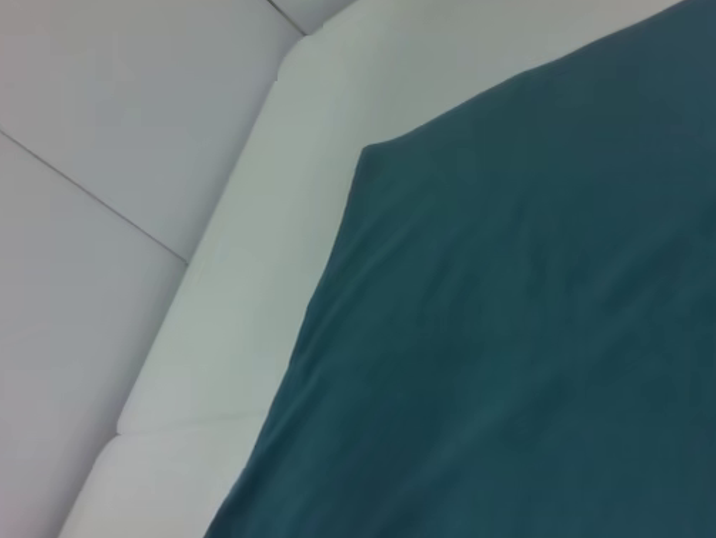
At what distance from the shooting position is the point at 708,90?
1.699ft

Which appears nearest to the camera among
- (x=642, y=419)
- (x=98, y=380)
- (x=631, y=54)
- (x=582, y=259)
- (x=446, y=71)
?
(x=642, y=419)

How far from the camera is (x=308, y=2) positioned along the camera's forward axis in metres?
1.119

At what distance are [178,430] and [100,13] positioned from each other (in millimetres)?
498

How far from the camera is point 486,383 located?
0.509 m

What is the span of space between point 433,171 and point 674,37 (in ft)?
0.665

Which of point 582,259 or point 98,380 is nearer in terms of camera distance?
point 582,259

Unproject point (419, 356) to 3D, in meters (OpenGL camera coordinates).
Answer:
(0.041, -0.058, -0.572)

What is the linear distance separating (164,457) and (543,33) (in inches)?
18.95

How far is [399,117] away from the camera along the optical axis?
31.65 inches

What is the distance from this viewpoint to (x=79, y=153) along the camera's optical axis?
93.5cm

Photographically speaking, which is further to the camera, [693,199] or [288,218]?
[288,218]

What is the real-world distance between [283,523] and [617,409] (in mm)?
250

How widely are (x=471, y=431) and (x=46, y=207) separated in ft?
1.923

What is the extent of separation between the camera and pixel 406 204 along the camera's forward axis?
69.8 centimetres

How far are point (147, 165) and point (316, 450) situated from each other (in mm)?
508

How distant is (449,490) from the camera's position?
482mm

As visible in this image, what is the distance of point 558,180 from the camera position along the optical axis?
0.572m

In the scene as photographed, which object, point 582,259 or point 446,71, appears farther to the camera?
point 446,71

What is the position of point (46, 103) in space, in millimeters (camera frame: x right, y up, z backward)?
(-332, 177, -919)

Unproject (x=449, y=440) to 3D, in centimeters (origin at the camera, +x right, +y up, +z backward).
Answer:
(5.3, -10.1, -50.5)

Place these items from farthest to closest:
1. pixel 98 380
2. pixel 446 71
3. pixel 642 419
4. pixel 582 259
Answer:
pixel 98 380 → pixel 446 71 → pixel 582 259 → pixel 642 419

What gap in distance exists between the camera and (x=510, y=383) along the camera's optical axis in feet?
1.627
